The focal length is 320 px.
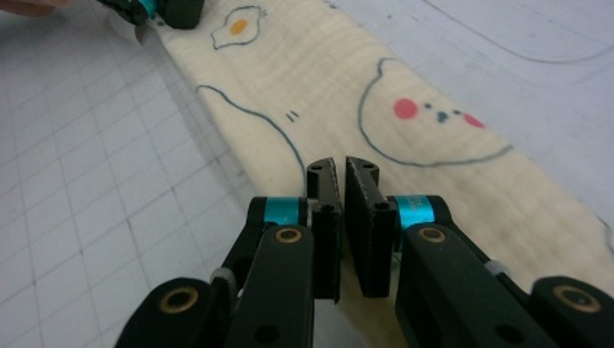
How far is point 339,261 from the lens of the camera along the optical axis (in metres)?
0.078

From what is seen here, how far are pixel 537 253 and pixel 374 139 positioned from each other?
0.170ft

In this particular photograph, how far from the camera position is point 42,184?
16.0 cm

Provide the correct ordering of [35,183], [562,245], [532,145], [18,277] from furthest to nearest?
[35,183] > [18,277] > [532,145] > [562,245]

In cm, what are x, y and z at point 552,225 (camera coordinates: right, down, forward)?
(6.2, 1.3, 7.9)

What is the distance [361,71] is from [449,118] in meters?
0.032

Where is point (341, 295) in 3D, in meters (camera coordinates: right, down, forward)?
(0.010, 0.035, 0.090)

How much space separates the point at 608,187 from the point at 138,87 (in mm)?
212

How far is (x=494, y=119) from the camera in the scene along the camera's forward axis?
120 millimetres

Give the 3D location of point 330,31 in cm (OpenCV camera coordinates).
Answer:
(0.9, -5.5, 12.2)

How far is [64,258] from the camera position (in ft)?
0.452

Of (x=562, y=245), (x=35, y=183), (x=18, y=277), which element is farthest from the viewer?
(x=35, y=183)

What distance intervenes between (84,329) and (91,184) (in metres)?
0.066

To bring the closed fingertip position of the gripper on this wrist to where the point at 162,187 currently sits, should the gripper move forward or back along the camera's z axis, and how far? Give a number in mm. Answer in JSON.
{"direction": "forward", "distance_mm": 29}

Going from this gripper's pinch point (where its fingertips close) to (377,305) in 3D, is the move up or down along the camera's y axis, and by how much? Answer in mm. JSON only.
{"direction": "down", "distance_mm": 29}

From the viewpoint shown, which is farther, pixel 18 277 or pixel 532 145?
pixel 18 277

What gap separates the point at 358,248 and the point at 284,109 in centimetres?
6.2

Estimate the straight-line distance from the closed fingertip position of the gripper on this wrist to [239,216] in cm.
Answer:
4.0

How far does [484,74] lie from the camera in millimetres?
129

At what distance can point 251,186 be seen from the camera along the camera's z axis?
128 mm

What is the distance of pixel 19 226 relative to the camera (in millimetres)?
152

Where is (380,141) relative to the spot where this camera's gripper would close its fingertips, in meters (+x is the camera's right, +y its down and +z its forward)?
(0.014, -0.017, -0.015)

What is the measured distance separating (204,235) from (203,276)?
0.053 ft

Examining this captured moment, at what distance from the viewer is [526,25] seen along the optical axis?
0.134m

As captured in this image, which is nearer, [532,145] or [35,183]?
[532,145]

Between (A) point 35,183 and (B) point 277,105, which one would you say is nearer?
(B) point 277,105

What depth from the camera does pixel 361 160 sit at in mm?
96
